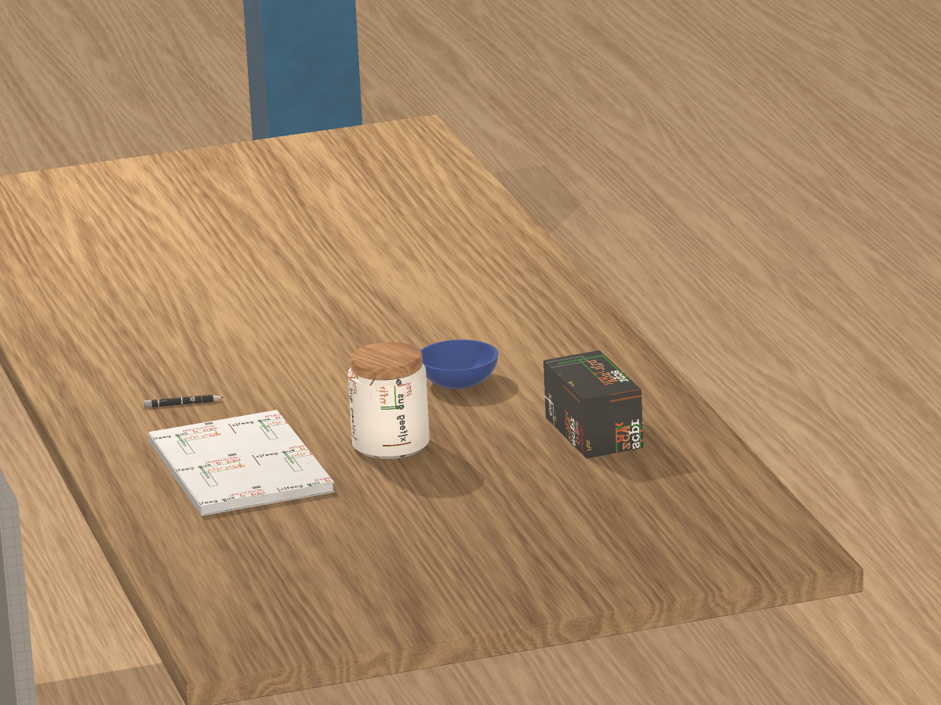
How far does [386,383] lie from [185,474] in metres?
0.248

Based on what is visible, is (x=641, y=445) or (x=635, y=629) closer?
(x=635, y=629)

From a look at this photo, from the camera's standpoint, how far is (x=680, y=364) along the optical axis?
279.17 inches

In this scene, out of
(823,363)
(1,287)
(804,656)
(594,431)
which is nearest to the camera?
(594,431)

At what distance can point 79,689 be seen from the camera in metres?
6.073

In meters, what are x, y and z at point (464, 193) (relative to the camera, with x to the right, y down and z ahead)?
(-0.008, -0.211, 5.632)

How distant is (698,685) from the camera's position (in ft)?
19.679

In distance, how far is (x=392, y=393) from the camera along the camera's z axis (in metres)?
4.795

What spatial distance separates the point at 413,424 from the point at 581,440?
191mm

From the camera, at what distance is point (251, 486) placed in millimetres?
4749

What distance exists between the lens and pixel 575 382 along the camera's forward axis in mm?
4826

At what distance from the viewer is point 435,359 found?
16.576 ft

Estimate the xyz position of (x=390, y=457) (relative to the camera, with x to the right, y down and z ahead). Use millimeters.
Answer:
(-91, 119, 4826)

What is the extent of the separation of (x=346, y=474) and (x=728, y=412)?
217.1cm

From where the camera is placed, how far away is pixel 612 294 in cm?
740.0

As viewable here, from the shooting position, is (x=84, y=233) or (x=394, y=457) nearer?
(x=394, y=457)

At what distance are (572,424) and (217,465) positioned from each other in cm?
40.4

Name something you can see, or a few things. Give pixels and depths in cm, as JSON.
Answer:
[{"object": "jar", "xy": [388, 400], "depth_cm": 479.8}, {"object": "box", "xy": [593, 403], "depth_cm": 478.6}]
